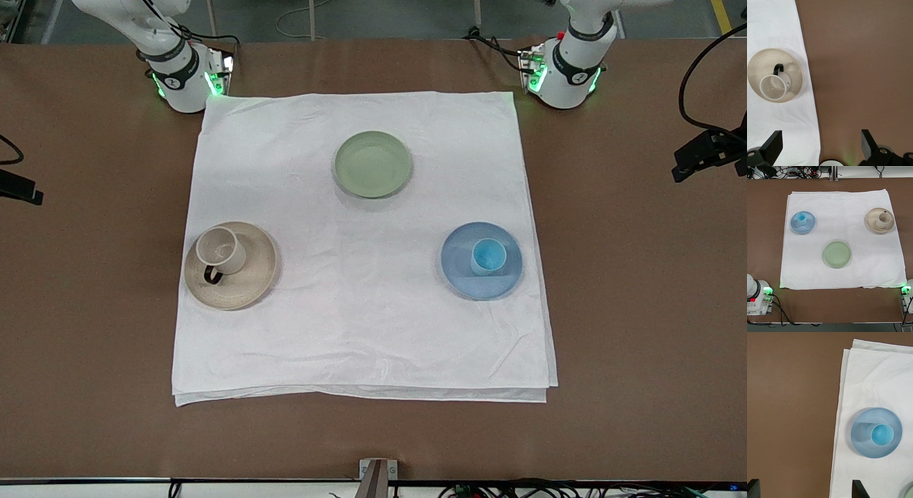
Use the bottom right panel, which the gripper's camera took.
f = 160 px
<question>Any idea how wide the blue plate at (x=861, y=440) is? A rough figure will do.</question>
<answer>Around 0.20 metres.</answer>
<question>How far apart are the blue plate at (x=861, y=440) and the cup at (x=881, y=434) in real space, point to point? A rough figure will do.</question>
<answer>Around 0.08 metres.</answer>
